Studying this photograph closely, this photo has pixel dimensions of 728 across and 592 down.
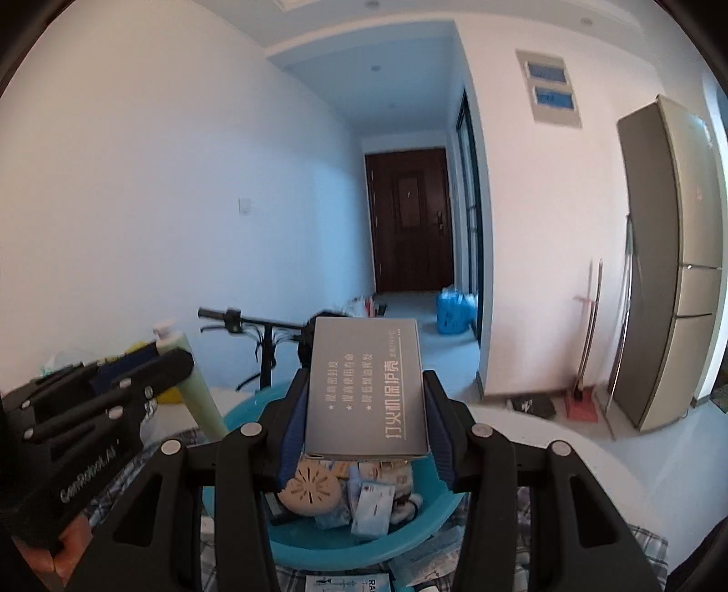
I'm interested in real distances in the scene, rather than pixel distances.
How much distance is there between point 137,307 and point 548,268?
187.9 centimetres

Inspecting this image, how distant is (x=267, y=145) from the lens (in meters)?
1.490

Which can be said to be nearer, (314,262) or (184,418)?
(184,418)

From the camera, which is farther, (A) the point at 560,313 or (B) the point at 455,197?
(B) the point at 455,197

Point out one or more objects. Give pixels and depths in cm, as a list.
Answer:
- round teal plastic basin (427, 519): 19.6 cm

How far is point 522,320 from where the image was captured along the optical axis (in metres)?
1.385

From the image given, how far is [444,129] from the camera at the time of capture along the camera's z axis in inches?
132.15

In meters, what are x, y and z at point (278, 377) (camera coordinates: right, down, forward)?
(-0.532, 0.458, 1.662)

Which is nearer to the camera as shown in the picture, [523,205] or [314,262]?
[523,205]

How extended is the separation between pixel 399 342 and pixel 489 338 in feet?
5.165

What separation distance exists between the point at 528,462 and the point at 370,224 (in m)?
4.249

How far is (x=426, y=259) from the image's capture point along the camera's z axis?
410.0 centimetres

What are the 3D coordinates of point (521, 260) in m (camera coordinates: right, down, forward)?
(0.839, -0.236, 1.301)

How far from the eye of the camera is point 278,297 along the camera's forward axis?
172.2 centimetres

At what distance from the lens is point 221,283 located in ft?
3.961

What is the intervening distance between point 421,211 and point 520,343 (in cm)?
295.2

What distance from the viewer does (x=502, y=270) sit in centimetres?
134.7

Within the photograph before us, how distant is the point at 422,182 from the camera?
148.58 inches
